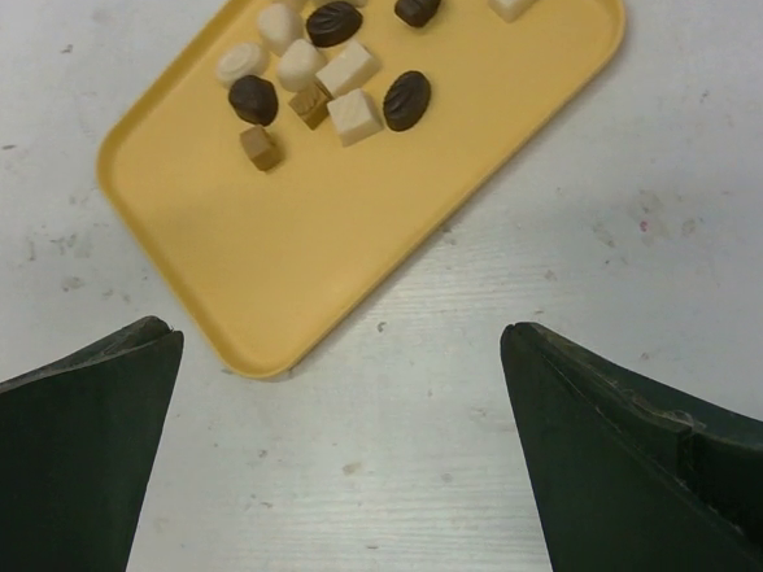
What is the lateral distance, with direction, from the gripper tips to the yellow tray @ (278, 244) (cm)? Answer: Left: 4.1cm
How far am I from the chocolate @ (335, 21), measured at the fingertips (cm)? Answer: 26.3cm
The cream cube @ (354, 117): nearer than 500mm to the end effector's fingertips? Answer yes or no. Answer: Yes
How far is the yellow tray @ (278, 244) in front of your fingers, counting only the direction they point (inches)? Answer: 6.0in
